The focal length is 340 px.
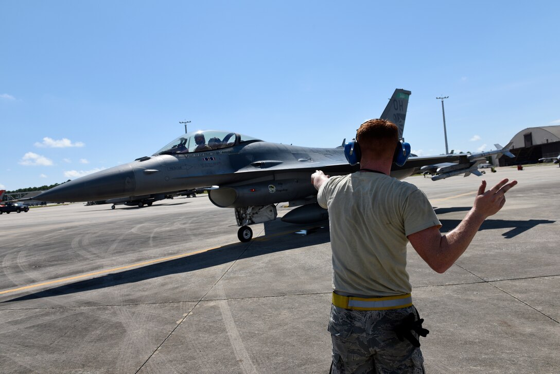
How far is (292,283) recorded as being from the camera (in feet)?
18.9

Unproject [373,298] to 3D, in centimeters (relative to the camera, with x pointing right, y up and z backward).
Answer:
(50, -59, -183)

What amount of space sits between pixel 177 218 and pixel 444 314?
16.6 meters

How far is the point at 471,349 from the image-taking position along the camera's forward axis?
337 cm

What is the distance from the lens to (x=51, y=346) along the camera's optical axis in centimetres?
405

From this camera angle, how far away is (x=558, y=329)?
3590 millimetres

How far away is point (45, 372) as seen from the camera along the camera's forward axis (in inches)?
137

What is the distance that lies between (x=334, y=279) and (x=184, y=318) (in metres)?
3.29

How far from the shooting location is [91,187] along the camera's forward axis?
7.50m

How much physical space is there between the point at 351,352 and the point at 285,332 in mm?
2310

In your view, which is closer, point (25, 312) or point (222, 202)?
point (25, 312)

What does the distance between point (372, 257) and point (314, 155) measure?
11.9 m

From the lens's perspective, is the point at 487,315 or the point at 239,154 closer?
the point at 487,315

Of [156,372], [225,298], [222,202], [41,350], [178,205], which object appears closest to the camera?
[156,372]

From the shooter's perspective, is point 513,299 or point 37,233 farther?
point 37,233

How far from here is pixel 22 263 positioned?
31.3 feet

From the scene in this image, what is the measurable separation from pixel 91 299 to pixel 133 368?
114 inches

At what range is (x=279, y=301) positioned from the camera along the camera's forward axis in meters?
4.98

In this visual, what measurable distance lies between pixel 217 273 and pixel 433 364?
4527 millimetres

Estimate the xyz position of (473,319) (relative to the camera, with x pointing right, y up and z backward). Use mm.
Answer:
(2243, -1532, -3982)

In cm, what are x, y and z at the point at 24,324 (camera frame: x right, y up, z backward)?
(-361, -195, -486)

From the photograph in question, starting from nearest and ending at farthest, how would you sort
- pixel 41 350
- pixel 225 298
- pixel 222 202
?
pixel 41 350
pixel 225 298
pixel 222 202

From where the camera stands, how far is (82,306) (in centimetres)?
545
